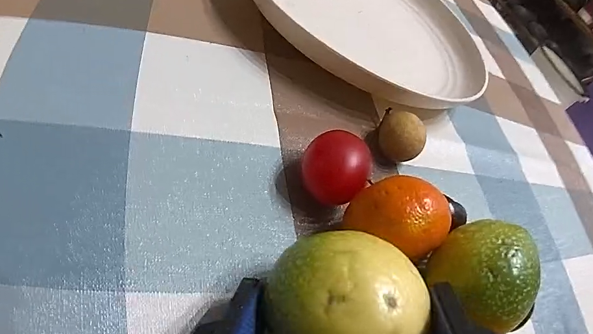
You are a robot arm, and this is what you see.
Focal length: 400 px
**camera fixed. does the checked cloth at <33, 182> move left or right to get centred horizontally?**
Right.

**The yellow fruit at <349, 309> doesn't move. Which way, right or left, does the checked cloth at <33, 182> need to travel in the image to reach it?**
Right.

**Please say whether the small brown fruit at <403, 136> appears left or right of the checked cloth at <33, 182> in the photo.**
Right.

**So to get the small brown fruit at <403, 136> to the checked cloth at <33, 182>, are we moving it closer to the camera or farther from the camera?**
Closer.

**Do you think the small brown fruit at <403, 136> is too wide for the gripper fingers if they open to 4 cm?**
No.

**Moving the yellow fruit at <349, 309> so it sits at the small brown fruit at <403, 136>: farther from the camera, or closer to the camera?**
Farther.

